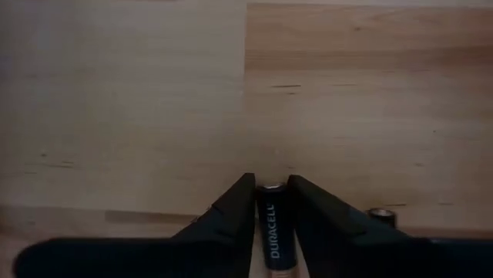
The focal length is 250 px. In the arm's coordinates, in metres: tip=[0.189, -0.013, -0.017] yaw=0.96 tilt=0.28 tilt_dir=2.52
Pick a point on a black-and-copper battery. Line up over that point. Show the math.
Black-and-copper battery: at (271, 227)
Where the gripper would land: (271, 184)
Gap right in the image ≈ -0.001 m
Gap up in the image ≈ -0.011 m
Image right, in the arm's axes = (cos(yaw), sin(yaw)) = (cos(0.96), sin(0.96)) = (0.574, 0.819)
Image up, in the arm's axes = (-sin(yaw), cos(yaw)) = (-0.819, 0.574)
Move = gap right * image right + gap up * image up = -0.001 * (0.574, 0.819) + (-0.011) * (-0.819, 0.574) = (0.008, -0.007) m
New position = tip + move = (0.189, -0.013) + (0.008, -0.007) = (0.197, -0.020) m
Length of the move = sqrt(0.008^2 + (-0.007)^2) = 0.011 m
Already lined up (within 0.02 m)? 0.011 < 0.02, so yes
